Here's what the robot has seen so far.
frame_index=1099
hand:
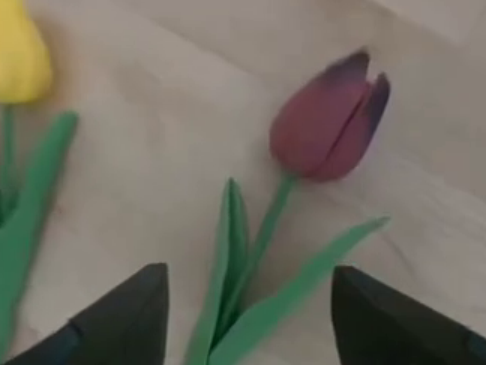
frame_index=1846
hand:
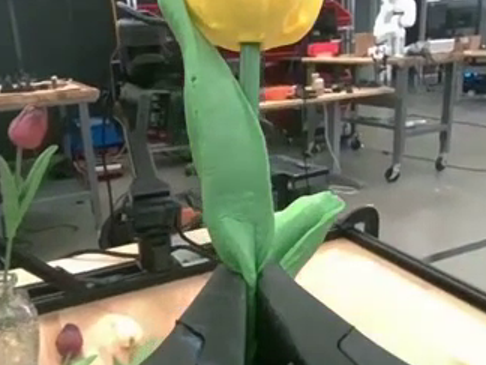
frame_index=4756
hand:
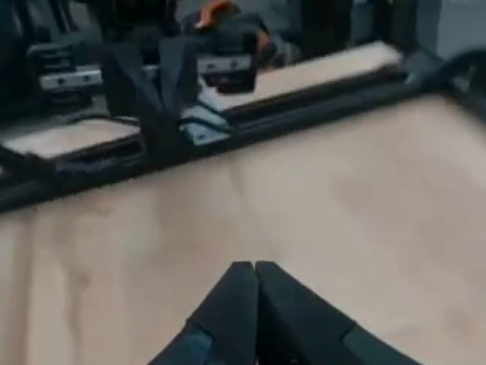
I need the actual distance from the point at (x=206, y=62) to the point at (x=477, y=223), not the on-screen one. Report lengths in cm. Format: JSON {"result_cm": 29.3}
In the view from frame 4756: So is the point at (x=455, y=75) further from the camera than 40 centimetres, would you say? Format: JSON {"result": true}
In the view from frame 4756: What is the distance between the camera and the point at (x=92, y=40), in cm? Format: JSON {"result_cm": 37.4}
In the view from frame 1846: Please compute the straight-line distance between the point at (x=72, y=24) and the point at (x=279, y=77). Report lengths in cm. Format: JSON {"result_cm": 196.7}
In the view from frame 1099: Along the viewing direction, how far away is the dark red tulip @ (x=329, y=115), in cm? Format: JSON {"result_cm": 16.4}
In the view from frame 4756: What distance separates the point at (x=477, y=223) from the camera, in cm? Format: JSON {"result_cm": 46.8}
